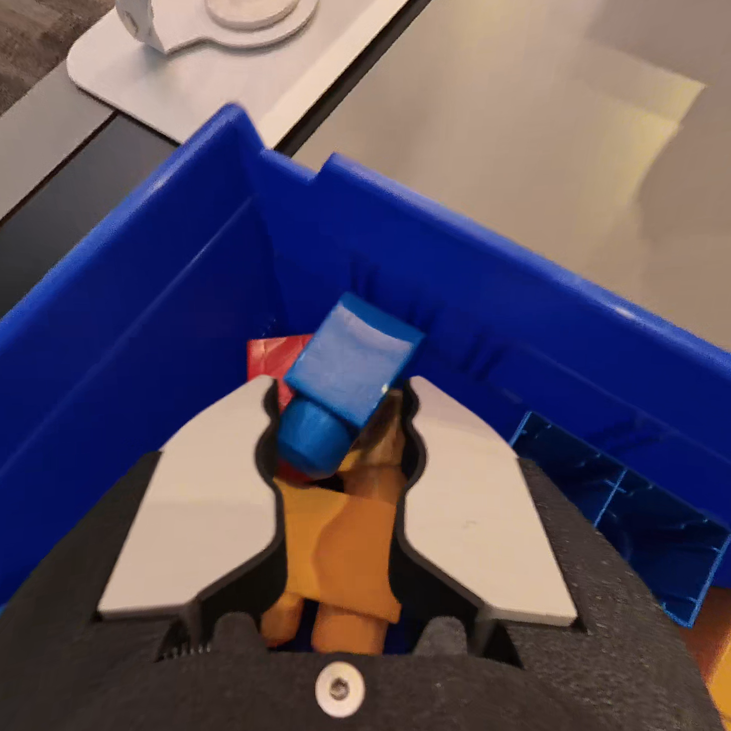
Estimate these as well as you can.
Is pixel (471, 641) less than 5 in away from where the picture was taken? yes
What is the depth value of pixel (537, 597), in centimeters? The depth is 6.2 cm.
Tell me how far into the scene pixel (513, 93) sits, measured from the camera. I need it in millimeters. 264 mm, roughly.
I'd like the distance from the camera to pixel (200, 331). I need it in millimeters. 148 mm or so.
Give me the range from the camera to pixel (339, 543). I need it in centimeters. Roughly 13.5 cm.
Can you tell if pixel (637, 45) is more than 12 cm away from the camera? yes
